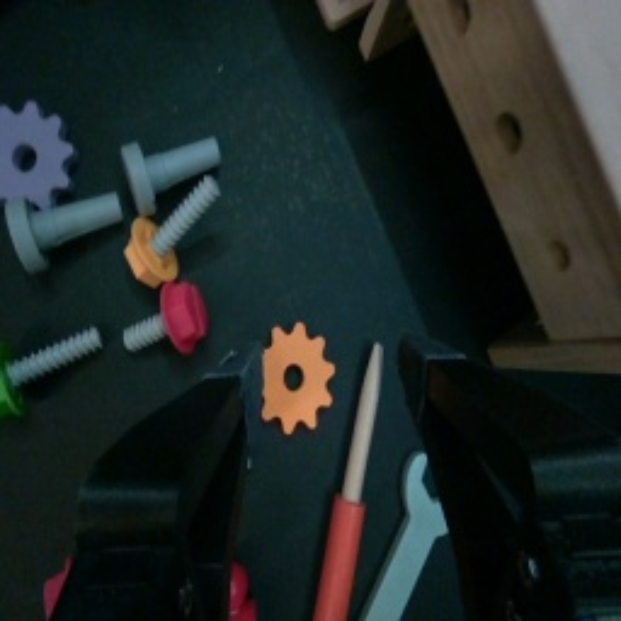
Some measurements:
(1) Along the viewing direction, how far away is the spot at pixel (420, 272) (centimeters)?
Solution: I'd estimate 26.4 cm.
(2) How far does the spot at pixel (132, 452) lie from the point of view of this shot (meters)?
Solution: Approximately 0.078 m.
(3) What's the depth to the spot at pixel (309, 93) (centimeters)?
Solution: Estimated at 26.4 cm.
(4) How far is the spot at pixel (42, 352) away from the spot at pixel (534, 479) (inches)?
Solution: roughly 9.1 in
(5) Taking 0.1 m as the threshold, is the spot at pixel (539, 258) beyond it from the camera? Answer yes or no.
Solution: yes
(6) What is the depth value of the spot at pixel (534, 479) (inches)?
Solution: Roughly 2.8 in.
